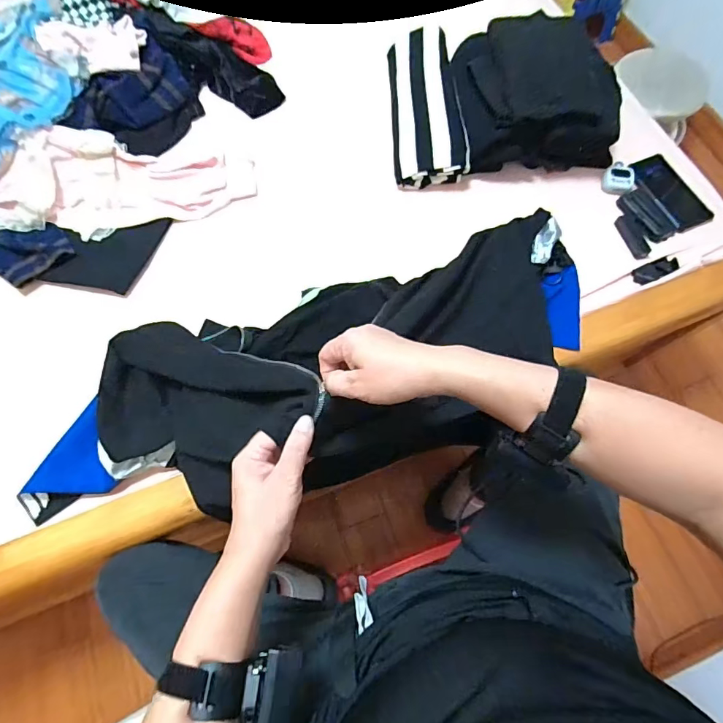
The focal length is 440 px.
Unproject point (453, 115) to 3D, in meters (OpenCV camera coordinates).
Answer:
(0.170, -0.452, 0.803)

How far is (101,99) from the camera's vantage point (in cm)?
81.7

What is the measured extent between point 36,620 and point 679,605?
57.51 inches

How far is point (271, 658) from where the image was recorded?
353 mm

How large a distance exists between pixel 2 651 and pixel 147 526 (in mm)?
784

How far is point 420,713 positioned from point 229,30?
3.832ft

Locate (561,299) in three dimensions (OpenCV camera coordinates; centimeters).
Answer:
(33.4, -10.3, 72.8)

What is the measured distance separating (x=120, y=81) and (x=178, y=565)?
2.832 feet

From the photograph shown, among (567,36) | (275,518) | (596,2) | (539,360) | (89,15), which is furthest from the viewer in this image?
(596,2)

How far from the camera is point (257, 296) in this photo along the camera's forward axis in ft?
2.516

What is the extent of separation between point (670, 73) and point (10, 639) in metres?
2.234

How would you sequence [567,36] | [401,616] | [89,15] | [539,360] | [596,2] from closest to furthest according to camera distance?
[401,616]
[539,360]
[567,36]
[89,15]
[596,2]

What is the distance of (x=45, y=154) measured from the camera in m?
0.761

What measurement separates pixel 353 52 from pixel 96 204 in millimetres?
626

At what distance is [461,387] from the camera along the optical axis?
1.219 feet

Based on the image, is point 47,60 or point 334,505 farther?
point 334,505

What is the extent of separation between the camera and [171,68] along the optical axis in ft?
2.821

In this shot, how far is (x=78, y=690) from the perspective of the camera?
0.954 m

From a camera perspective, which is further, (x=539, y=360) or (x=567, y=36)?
(x=567, y=36)

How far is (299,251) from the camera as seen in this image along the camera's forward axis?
794mm

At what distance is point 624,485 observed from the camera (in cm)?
32.1

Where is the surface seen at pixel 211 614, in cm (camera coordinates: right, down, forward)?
(-12.0, 20.2, 34.8)
